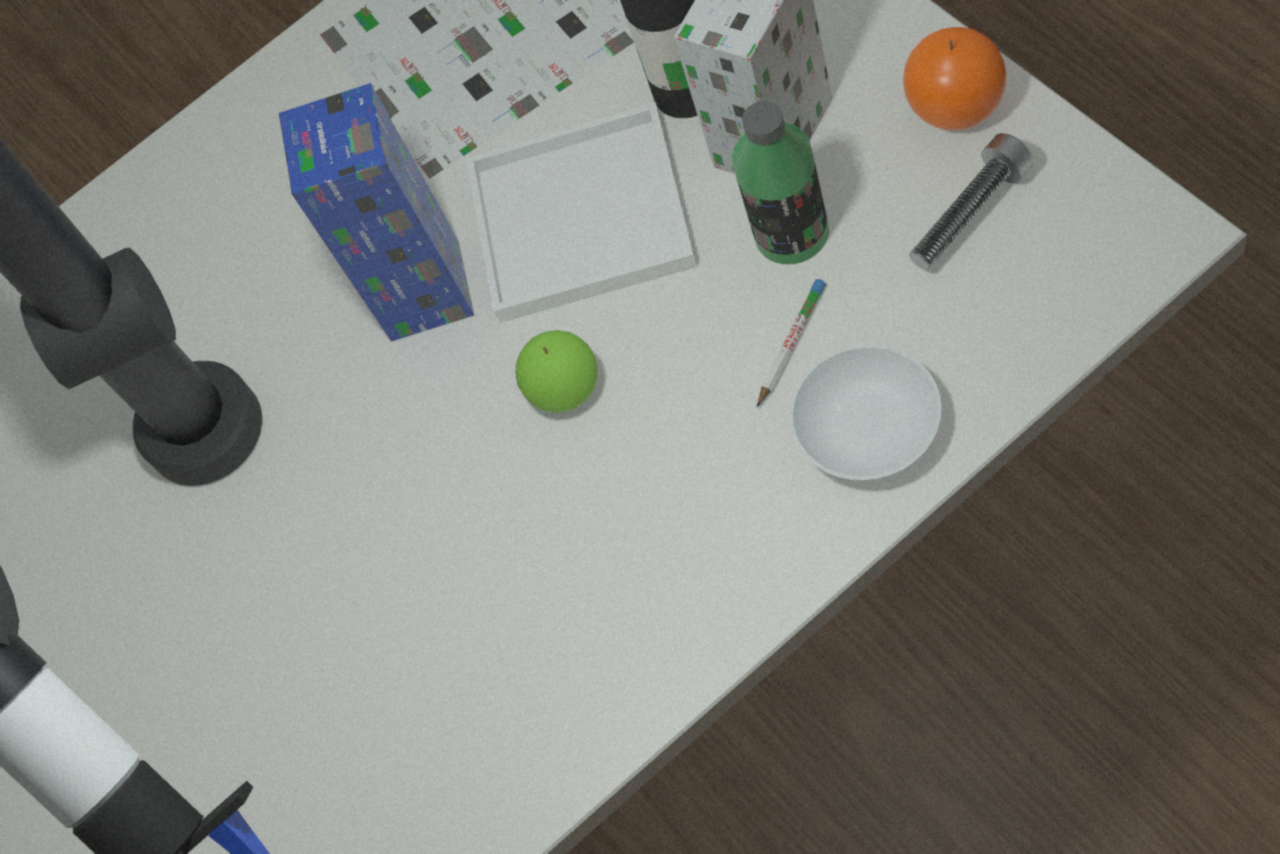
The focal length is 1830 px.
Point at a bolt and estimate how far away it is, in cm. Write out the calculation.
Pixel: (996, 170)
Opposite edges: (916, 265), (1021, 142)
Span in pixels = √((1021 − 916)² + (265 − 142)²) = 162 px
True span ≈ 12.8 cm
Depth = focal length × true span / span in pixels = 1830 × 12.8 / 162 = 144.6 cm
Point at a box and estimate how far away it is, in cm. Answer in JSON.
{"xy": [752, 66], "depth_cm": 134.6}
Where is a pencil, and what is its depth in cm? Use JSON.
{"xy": [791, 339], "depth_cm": 141.2}
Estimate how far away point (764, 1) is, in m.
1.36
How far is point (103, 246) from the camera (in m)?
1.61
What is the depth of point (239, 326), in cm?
154.1
